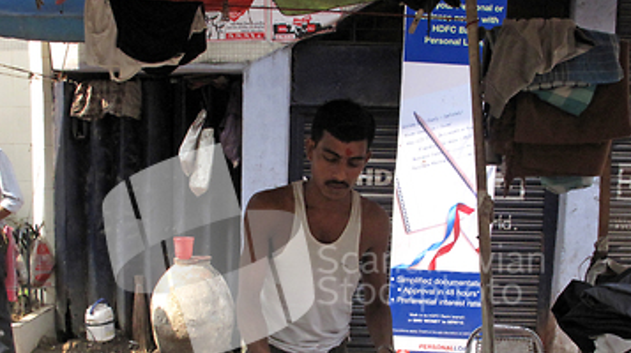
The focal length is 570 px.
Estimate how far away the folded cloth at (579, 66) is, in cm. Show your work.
Opposite edges: (529, 84), (623, 76)
Real size: about 36.4 cm
Size in the image = sqrt((623 - 529)^2 + (84 - 76)^2) = 94 px
Depth = focal length * real size / size in the image = 570 * 36.4 / 94 = 220.7 cm
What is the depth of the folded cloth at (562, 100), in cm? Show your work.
Opposite edges: (529, 91), (595, 90)
Real size: about 25.8 cm
Size in the image = sqrt((595 - 529)^2 + (91 - 90)^2) = 66 px
Depth = focal length * real size / size in the image = 570 * 25.8 / 66 = 222.8 cm
